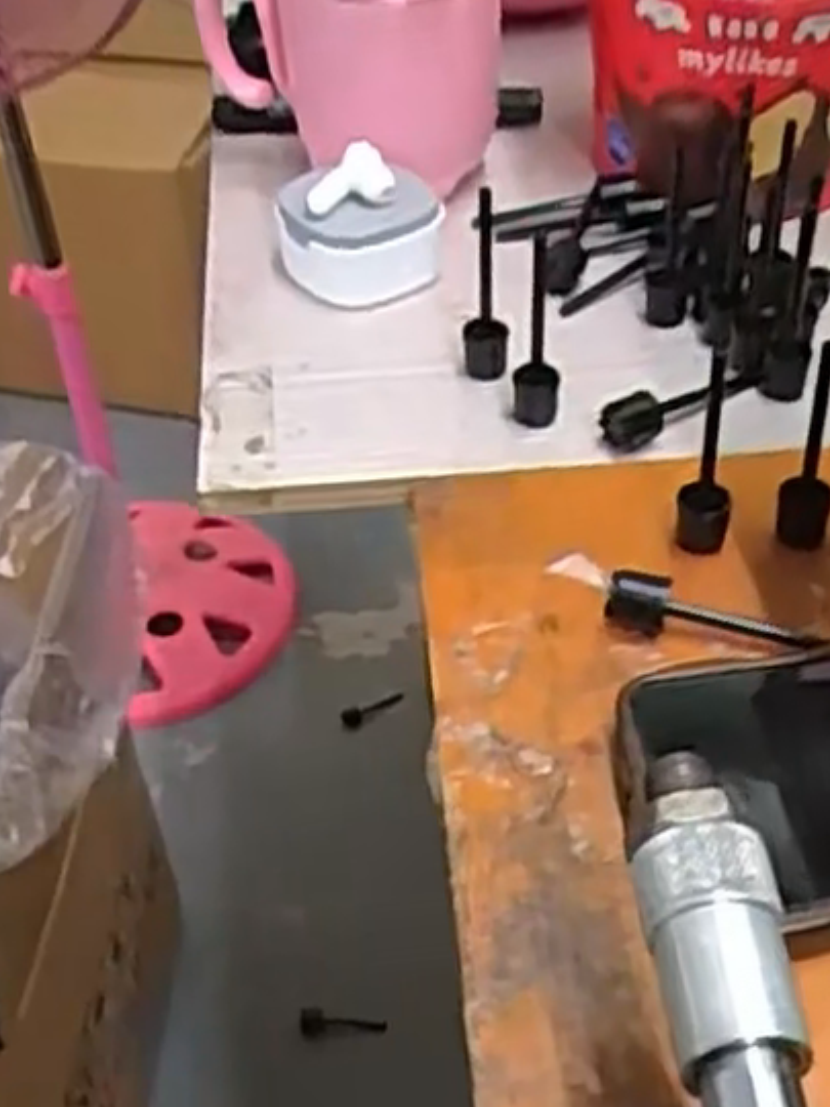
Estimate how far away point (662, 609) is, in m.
0.375
